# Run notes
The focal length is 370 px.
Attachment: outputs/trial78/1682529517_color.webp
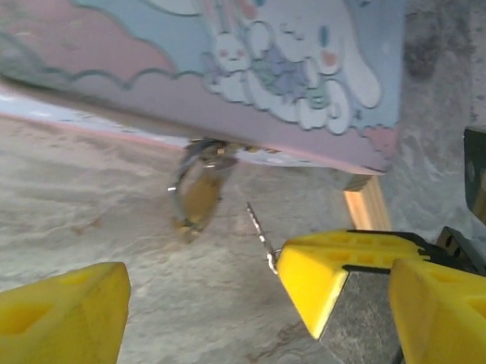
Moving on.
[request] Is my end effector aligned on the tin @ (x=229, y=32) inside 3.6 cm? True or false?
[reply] False
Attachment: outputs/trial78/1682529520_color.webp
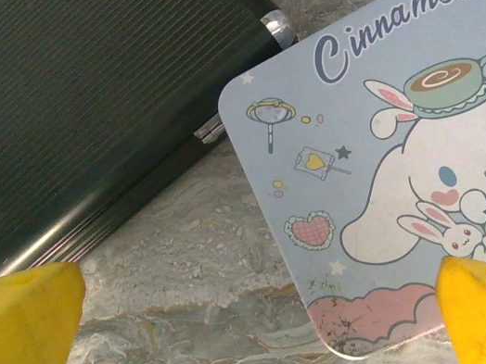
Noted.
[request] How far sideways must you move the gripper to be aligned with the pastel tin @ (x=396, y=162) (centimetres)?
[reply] Right 5.5 cm
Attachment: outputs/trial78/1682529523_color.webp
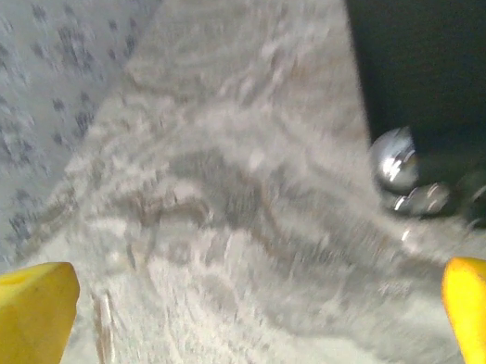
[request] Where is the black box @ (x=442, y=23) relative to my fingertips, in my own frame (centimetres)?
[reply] Right 8.2 cm / up 5.1 cm / forward 9.9 cm
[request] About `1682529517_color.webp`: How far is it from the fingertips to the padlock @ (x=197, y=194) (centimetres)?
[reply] 7.0 cm
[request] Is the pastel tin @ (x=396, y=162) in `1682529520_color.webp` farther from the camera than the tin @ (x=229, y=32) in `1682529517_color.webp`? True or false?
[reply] True
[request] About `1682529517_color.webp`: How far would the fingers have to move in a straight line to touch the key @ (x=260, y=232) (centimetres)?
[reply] 12.3 cm
